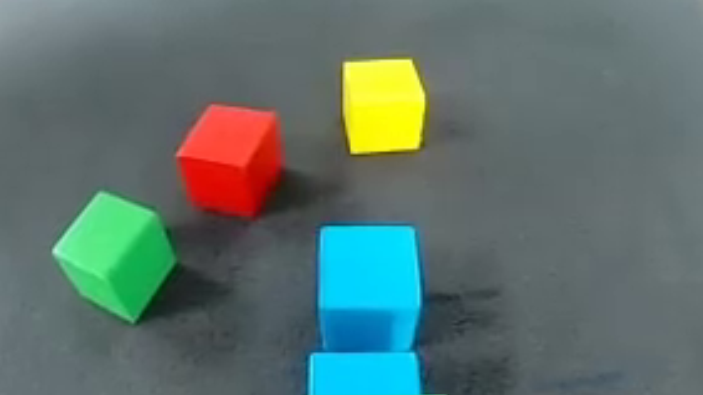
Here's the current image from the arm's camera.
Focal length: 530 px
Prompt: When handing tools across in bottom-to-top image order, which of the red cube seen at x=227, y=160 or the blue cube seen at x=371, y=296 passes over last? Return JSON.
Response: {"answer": "the red cube"}

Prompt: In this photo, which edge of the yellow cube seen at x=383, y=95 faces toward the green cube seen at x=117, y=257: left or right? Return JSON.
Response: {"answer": "left"}

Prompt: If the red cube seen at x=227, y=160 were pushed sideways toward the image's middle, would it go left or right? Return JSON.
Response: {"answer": "right"}

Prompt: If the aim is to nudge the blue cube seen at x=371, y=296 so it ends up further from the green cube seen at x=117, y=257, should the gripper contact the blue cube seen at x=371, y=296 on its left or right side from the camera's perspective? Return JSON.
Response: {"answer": "left"}

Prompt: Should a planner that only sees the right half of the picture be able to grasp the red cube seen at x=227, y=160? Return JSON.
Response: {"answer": "no"}

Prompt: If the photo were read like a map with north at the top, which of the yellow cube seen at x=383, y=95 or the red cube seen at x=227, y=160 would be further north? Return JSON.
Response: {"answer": "the yellow cube"}

